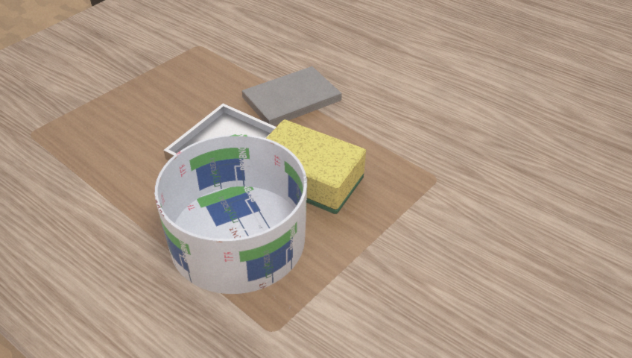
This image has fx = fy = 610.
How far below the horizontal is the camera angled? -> 44°.
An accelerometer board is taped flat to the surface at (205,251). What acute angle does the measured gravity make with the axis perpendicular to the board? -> 89°.
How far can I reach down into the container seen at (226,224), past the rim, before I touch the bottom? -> 0.063 m.
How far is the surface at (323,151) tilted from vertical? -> 90°.
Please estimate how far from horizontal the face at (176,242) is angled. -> 89°.
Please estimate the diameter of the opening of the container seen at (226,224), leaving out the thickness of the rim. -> 0.120 m.
